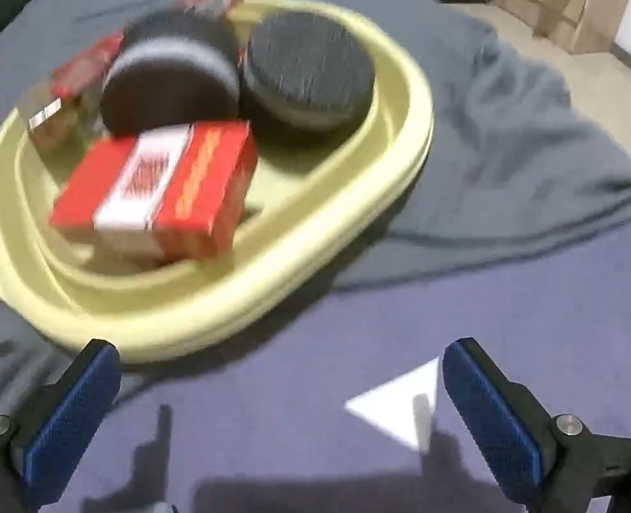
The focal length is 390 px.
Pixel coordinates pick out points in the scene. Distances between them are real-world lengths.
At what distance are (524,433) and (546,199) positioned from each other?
17.7 centimetres

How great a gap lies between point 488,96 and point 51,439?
0.275 m

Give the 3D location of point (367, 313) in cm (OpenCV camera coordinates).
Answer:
(2.5, 2.7, 18.4)

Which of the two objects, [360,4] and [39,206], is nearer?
[39,206]

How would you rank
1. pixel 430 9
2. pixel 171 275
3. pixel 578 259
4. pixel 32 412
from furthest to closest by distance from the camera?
1. pixel 430 9
2. pixel 578 259
3. pixel 171 275
4. pixel 32 412

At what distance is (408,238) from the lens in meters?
0.196

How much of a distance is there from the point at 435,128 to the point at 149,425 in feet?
0.743

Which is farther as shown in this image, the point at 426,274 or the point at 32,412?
the point at 426,274

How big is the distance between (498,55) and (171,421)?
310 millimetres

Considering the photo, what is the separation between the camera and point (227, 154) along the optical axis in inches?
5.57

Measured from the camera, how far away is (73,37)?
308 millimetres

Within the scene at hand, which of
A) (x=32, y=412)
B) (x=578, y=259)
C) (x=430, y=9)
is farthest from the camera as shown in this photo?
(x=430, y=9)

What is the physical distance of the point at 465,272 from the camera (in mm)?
193

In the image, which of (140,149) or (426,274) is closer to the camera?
(140,149)

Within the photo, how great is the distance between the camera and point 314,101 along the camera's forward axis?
168mm

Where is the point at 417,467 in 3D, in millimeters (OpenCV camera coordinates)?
(45, 90, 145)

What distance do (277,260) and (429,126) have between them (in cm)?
11.1

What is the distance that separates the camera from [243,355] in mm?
173

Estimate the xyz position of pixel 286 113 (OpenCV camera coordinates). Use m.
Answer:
(-0.013, -0.066, 0.172)

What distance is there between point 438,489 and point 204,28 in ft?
0.754

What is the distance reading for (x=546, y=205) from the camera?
0.203 m

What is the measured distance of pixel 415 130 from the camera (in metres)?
0.189

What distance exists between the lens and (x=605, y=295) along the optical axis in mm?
175
